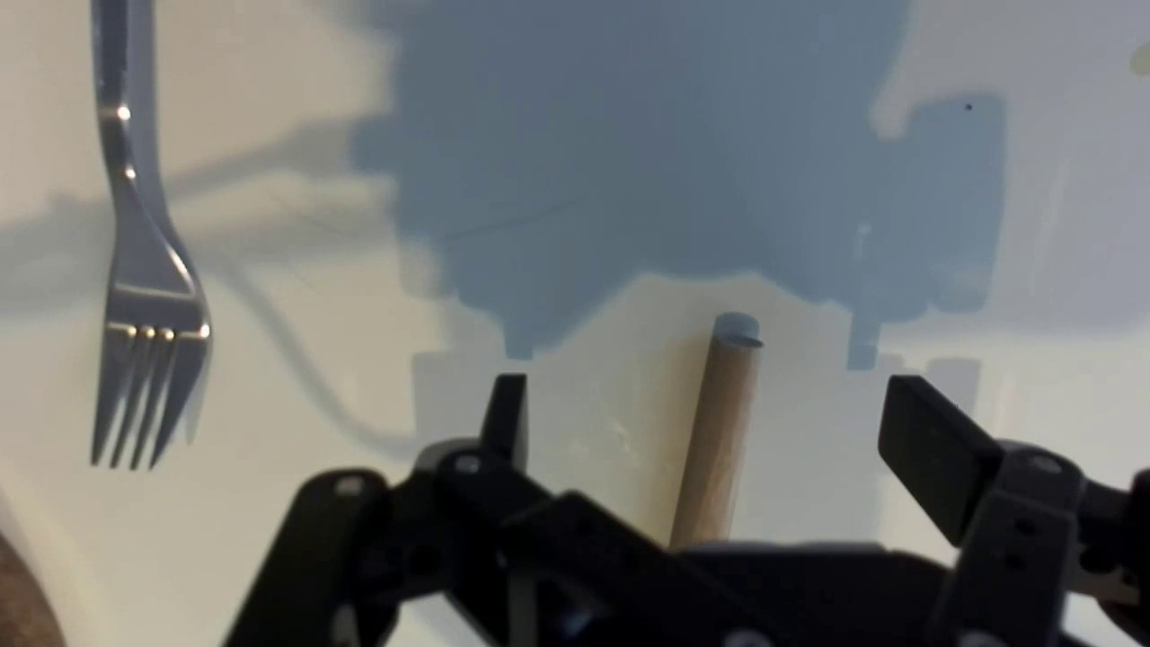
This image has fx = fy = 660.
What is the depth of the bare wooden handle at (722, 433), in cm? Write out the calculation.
Actual size ≈ 1.5 cm
Edges: (692, 427), (747, 438)
Size in the image = √((747 − 692)² + (438 − 427)²) = 56 px
Depth = focal length × actual size ÷ size in the image = 660 × 1.5 ÷ 56 = 17.7 cm
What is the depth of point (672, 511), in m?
0.193
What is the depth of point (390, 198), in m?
0.171
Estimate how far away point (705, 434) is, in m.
0.181
